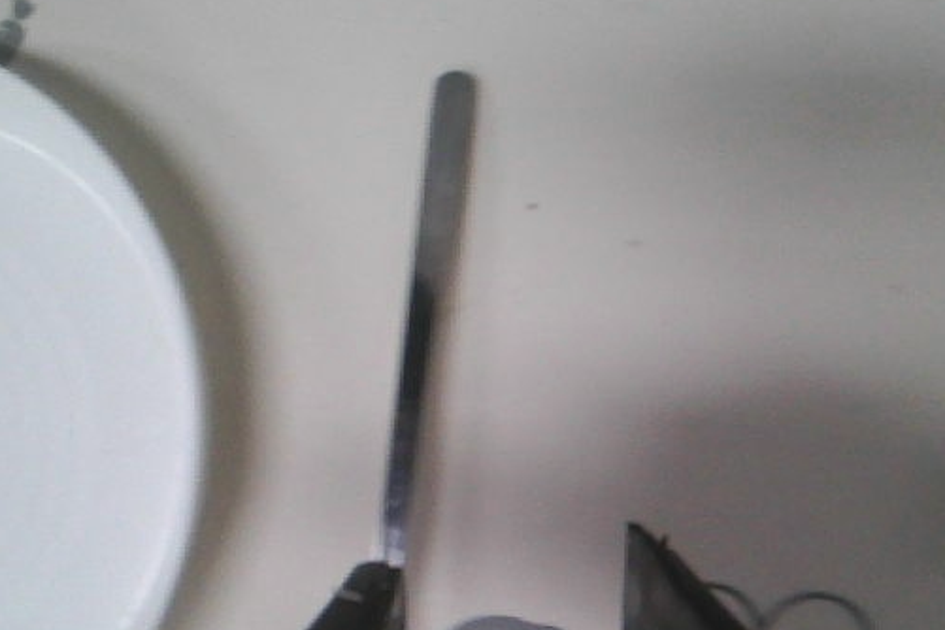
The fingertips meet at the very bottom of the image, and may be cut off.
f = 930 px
Operator: Is the white plate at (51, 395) within a radius of 30 cm around the gripper fingertips?
[A] No
[B] Yes
Robot: [B] Yes
